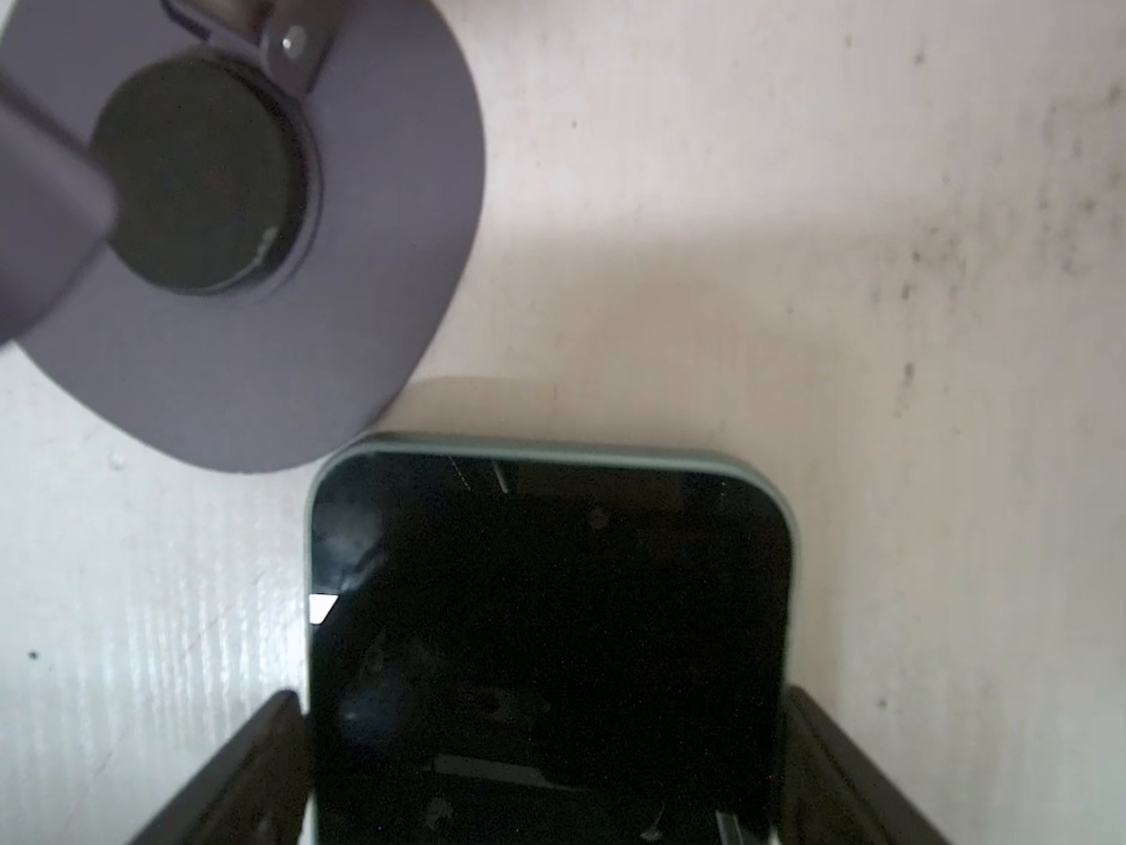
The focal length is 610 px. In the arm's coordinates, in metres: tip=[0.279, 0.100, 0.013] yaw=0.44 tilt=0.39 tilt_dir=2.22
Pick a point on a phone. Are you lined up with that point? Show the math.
Phone: pixel (549, 694)
Where the gripper would land: (535, 723)
Gap right in the image ≈ 0.002 m
Gap up in the image ≈ 0.005 m
Image right, in the arm's axes = (cos(yaw), sin(yaw)) = (cos(0.44), sin(0.44)) = (0.905, 0.426)
Image up, in the arm's axes = (-sin(yaw), cos(yaw)) = (-0.426, 0.905)
Move = gap right × image right + gap up × image up = 0.002 × (0.905, 0.426) + 0.005 × (-0.426, 0.905) = (0.000, 0.005) m
Goal = tip + move = (0.279, 0.100) + (0.000, 0.005) = (0.279, 0.105) m
Length of the move = √(0.000² + 0.005²) = 0.005 m
Lined up (within 0.02 m)? 0.005 < 0.02, so yes
